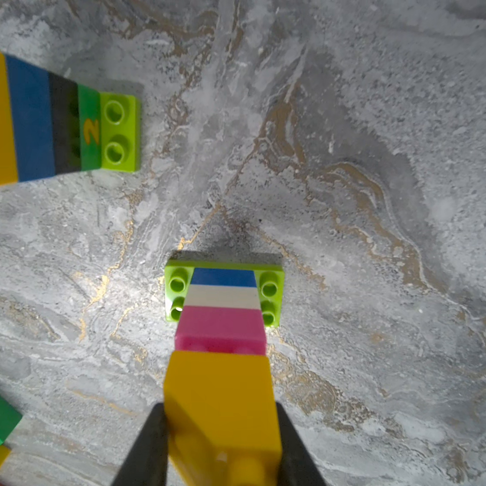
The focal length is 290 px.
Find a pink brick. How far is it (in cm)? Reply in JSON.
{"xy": [214, 329], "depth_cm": 10.4}
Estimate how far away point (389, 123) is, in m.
0.138
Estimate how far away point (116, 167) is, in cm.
13.9
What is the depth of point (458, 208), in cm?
14.8
